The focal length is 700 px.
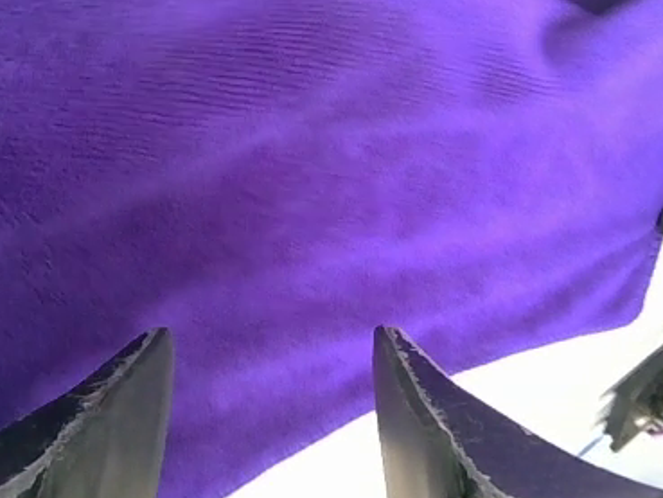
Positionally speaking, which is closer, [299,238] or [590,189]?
[299,238]

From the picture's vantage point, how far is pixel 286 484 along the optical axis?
0.26 metres

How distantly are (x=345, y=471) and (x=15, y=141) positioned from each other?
20.6 centimetres

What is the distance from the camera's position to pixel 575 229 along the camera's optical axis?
0.25 meters

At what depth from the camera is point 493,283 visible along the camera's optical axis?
0.767ft

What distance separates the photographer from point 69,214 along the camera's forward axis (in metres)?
0.13

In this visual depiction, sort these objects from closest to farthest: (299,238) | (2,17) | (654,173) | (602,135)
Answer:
(2,17)
(299,238)
(602,135)
(654,173)

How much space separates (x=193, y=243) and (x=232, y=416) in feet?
0.18

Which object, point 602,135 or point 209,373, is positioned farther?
point 602,135

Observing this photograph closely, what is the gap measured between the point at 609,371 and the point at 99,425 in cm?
38.0

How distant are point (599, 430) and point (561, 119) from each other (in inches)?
12.44

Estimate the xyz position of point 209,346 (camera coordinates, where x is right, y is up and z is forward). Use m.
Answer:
(-0.030, -0.024, 0.172)

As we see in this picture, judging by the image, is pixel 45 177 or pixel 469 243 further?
pixel 469 243

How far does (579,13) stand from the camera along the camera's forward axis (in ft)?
0.64

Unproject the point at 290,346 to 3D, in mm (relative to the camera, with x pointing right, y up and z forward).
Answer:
(-11, -26, 188)

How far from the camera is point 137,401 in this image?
0.11m

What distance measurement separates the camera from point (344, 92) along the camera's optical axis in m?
0.15

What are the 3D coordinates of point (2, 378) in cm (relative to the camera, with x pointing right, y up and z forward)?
(-6.6, -2.6, 14.0)

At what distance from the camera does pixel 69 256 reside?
0.14 m

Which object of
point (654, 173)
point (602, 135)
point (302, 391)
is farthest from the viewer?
point (654, 173)

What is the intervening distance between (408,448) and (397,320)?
113 mm

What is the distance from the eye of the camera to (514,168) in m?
0.21

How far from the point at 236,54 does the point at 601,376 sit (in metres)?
0.35
